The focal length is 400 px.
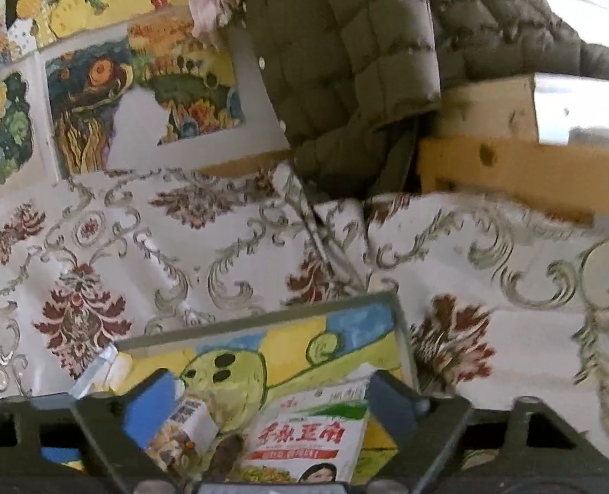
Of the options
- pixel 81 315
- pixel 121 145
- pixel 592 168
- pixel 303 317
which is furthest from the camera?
pixel 121 145

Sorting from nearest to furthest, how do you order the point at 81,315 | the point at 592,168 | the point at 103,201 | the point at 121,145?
the point at 592,168 < the point at 81,315 < the point at 103,201 < the point at 121,145

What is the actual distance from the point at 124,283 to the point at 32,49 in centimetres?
86.3

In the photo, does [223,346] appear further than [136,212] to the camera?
No

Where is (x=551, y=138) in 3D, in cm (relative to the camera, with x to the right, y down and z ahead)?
(27.5, -12.5, 36.7)

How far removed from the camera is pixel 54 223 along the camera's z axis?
633 mm

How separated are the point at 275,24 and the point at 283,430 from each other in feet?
2.266

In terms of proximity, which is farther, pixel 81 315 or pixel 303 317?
pixel 81 315

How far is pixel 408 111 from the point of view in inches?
18.84

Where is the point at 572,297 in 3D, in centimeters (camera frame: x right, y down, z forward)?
(20.2, 3.2, 24.5)

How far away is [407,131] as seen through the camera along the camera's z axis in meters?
0.562

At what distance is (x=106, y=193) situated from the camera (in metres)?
0.678

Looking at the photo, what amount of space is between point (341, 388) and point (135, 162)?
912mm

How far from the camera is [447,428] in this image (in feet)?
0.247

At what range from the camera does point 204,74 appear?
97.6 centimetres

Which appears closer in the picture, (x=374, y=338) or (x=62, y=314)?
(x=374, y=338)

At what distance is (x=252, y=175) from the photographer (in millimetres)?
906

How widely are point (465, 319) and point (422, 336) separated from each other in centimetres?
4.7

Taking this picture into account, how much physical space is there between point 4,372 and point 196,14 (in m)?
0.910

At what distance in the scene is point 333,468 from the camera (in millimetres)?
213

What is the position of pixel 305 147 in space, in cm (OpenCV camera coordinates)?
(0.4, -19.4, 75.6)

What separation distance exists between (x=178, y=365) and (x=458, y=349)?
0.308 m

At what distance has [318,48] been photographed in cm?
62.4
